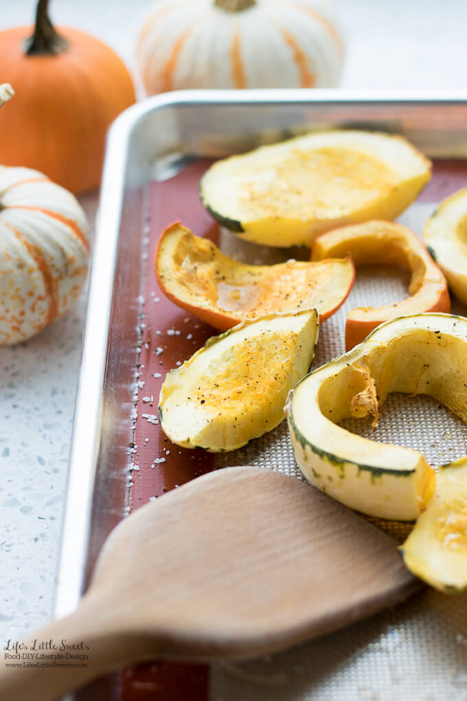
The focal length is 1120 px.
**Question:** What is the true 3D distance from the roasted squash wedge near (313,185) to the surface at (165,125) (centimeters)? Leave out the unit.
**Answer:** 10.2

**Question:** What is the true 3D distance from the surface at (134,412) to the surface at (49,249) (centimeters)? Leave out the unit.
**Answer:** 10.7

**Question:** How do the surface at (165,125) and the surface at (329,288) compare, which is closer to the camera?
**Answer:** surface at (329,288)

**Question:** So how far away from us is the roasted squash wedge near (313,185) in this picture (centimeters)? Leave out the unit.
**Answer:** 56.9

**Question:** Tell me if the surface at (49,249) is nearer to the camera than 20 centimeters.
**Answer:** no

